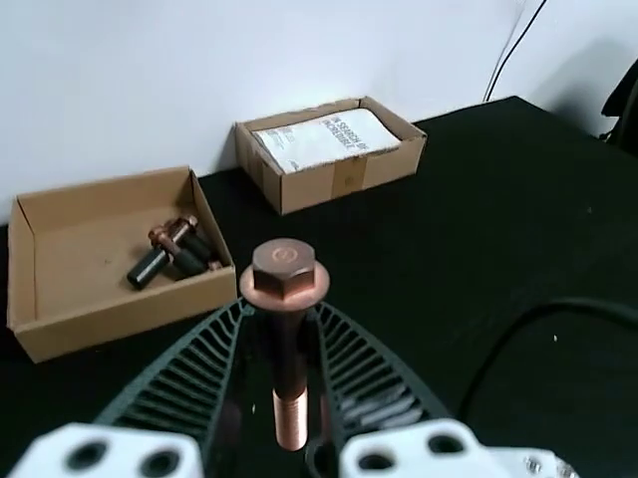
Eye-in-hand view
The distance separating the copper-coloured hex-headed metal bolt at (283, 289) and point (454, 330) is roughly 31.6 cm.
By my estimate, the copper-coloured hex-headed metal bolt at (283, 289) is 11.0 cm from the camera.
The estimated distance from point (134, 103) to point (464, 68) is 46.6 cm.
